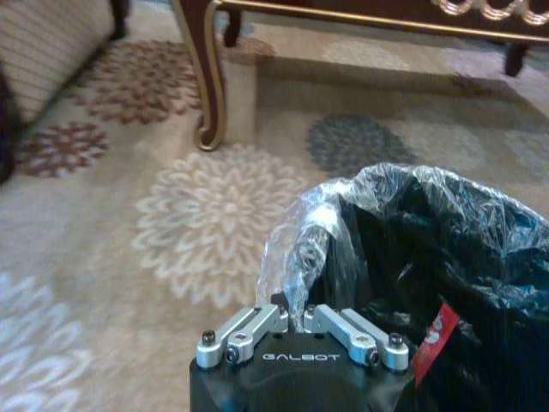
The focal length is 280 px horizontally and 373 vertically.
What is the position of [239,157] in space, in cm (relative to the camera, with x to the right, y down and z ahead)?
(-11.2, -10.9, 82.0)

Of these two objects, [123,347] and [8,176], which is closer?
[123,347]

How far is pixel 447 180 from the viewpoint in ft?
0.75

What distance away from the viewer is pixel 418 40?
1.68 metres

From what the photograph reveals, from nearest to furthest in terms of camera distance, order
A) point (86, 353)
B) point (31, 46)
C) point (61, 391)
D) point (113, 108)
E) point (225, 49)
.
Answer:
point (61, 391) < point (86, 353) < point (31, 46) < point (113, 108) < point (225, 49)

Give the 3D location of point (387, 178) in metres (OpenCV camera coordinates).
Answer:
(0.091, -0.018, 0.231)

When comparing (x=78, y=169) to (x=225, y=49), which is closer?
(x=78, y=169)

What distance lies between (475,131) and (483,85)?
44.3 cm

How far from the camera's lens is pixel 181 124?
89.0 centimetres

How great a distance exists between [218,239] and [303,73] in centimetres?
81.0

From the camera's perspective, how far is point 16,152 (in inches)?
28.83

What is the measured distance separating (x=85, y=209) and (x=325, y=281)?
664 millimetres

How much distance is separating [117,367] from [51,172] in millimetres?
482

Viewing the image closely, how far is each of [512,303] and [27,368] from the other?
25.16 inches

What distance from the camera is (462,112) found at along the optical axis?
1.15 metres

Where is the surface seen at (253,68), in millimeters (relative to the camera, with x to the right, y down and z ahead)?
(-105, -450, 1203)

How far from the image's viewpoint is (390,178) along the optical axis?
0.23m

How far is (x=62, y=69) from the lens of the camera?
0.86 m

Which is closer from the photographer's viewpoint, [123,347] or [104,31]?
[123,347]

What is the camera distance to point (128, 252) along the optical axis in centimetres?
58.7

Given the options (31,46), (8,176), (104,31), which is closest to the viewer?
(8,176)

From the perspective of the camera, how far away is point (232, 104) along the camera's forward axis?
3.283 feet

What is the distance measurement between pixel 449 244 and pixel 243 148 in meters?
0.68
